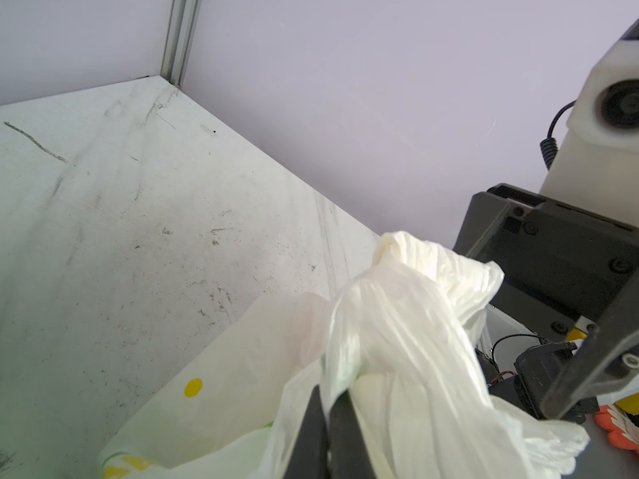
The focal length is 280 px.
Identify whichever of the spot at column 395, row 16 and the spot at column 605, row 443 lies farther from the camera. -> The spot at column 605, row 443 is the farther one.
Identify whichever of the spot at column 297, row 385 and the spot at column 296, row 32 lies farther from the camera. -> The spot at column 296, row 32 is the farther one.
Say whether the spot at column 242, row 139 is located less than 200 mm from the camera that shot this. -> No
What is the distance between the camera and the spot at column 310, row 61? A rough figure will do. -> It's roughly 528 mm from the lens.
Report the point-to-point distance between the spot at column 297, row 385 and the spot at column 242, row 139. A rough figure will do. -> I get 523 mm.
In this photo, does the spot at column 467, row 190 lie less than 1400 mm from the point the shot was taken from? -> Yes
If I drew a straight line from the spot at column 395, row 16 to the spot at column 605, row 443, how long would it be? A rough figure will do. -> Approximately 868 mm.
